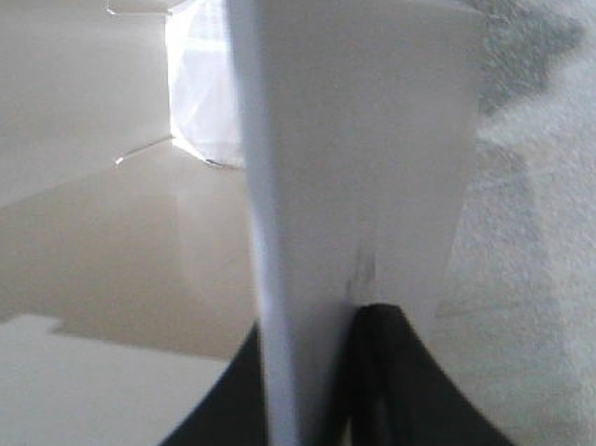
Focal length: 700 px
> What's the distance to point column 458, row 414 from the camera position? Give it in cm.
6.7 cm
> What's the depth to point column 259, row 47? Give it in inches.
3.7 in
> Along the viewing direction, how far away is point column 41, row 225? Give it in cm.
37.5 cm
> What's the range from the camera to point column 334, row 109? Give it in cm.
9.5 cm
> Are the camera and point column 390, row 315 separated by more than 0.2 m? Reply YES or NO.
NO
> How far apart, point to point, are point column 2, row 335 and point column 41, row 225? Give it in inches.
2.8 in
